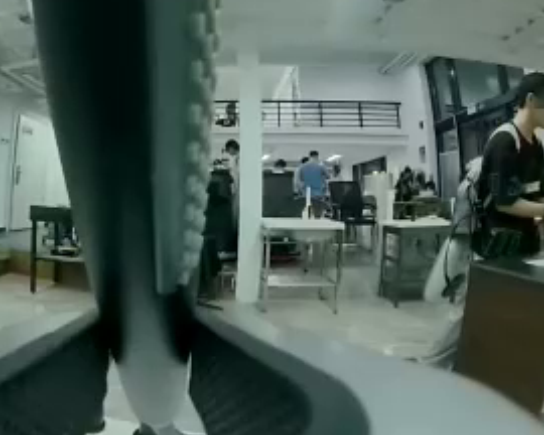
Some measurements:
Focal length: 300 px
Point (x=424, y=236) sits 3.18 metres from the camera.
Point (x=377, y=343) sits 2.39 metres from the camera.
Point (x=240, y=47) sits 2.99 metres from the camera.
